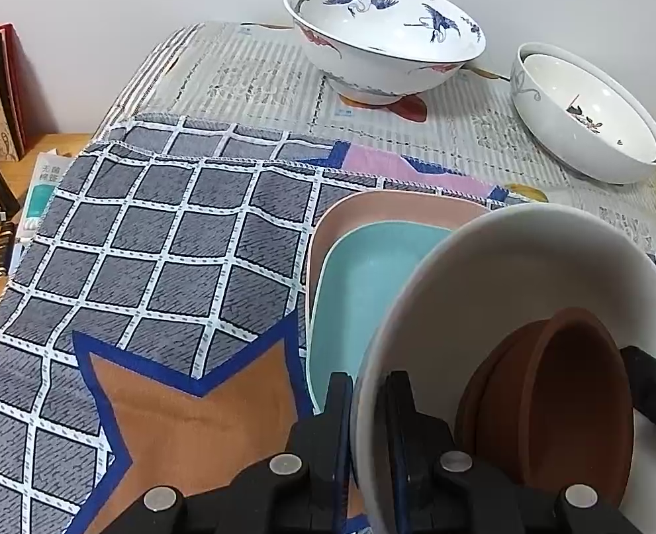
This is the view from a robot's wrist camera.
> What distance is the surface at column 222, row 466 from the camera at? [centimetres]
17.3 centimetres.
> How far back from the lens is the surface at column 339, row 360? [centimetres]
20.3 centimetres.
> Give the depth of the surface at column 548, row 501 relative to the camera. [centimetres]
6.2 centimetres.
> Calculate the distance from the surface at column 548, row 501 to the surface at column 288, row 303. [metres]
0.185 metres.
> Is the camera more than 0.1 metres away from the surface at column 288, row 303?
Yep.
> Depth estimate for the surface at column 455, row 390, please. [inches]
4.7 inches.
